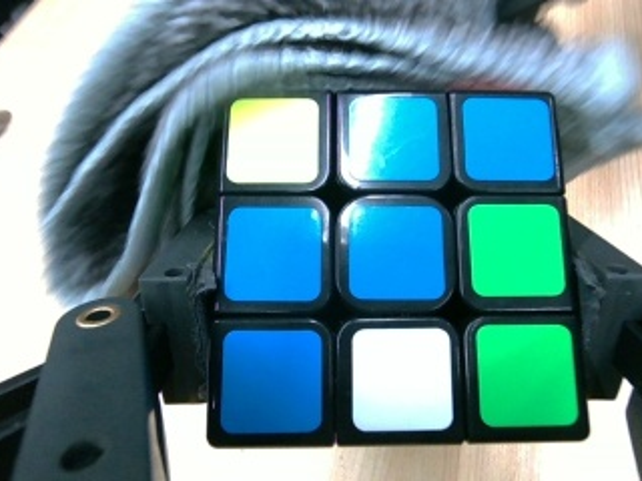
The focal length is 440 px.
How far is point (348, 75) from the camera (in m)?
0.10
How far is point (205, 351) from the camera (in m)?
0.08
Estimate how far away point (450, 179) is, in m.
0.08
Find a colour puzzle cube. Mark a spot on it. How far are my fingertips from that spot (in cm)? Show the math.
Where the fingertips would meet: at (384, 269), depth ≈ 11.4 cm
Colour puzzle cube: at (396, 325), depth ≈ 7.7 cm
Forward = object depth - fingertip depth = 7.7 - 11.4 = -3.7 cm
Right of the fingertips ≈ -0.1 cm
Down from the fingertips ≈ 0.8 cm
Distance = √(forward² + right² + down²) = √((-3.7)² + (-0.1)² + 0.8²) = 3.8 cm
